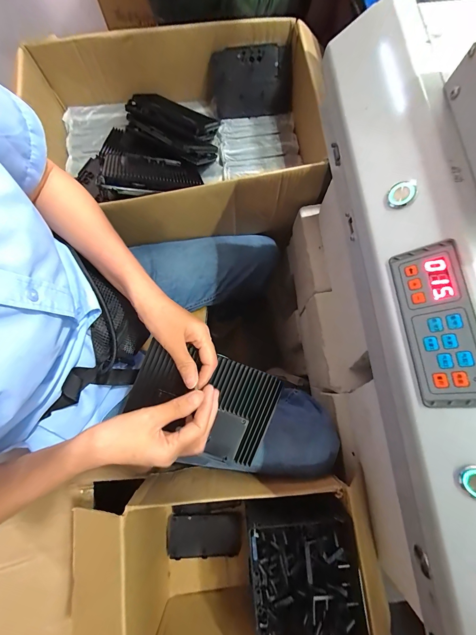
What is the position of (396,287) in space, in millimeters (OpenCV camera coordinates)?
(126, -24, 216)

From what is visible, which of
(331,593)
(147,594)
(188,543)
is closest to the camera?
(331,593)

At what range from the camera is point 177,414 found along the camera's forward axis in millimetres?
304

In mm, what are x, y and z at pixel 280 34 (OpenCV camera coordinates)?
(99, -661, 634)

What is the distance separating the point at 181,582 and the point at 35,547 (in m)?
0.360

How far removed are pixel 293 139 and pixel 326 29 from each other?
54.1 centimetres

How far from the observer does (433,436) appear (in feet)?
0.633

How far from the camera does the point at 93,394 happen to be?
399mm

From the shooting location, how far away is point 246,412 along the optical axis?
14.76 inches

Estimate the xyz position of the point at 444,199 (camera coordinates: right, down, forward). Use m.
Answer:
(0.155, -0.088, 0.204)

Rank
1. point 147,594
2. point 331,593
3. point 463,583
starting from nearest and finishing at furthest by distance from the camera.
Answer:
1. point 463,583
2. point 331,593
3. point 147,594

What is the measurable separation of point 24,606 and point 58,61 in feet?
3.862

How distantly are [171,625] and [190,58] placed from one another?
119.1 centimetres

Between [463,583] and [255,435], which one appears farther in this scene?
[255,435]

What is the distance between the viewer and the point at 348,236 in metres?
0.311

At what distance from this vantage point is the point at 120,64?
0.651 metres

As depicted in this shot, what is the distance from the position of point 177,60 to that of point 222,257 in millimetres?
530

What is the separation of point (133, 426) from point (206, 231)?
0.455 metres

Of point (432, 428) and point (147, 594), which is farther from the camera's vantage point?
point (147, 594)

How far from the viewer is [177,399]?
0.309 metres

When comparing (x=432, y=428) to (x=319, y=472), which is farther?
(x=319, y=472)

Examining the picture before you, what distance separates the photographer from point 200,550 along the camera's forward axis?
528mm

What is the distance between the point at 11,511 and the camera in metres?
0.293
